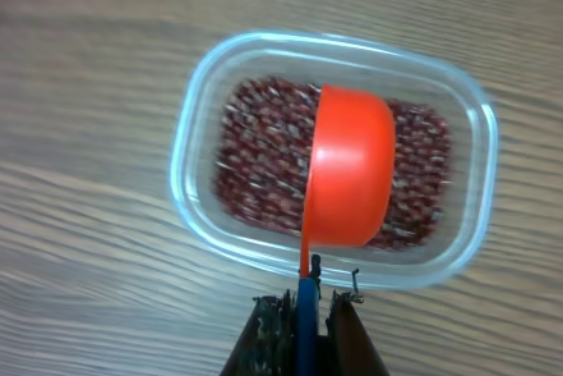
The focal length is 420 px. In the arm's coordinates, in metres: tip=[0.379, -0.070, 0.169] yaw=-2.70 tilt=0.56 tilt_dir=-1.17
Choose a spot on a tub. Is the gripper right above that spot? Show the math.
Tub: pixel (197, 113)
Going straight down, the gripper lands at: (314, 257)
Error right in the image ≈ -0.059 m
Error up in the image ≈ 0.076 m
Image right, in the arm's axes = (cos(yaw), sin(yaw)) = (cos(-2.70), sin(-2.70)) = (-0.904, -0.427)
Image up, in the arm's axes = (-sin(yaw), cos(yaw)) = (0.427, -0.904)
Move = error right × image right + error up × image up = -0.059 × (-0.904, -0.427) + 0.076 × (0.427, -0.904) = (0.086, -0.044) m
Target = tip + move = (0.379, -0.070) + (0.086, -0.044) = (0.465, -0.114) m
Distance to move = √(0.086² + (-0.044)²) = 0.097 m
Lined up (within 0.02 m)? 0.097 ≥ 0.02, so no
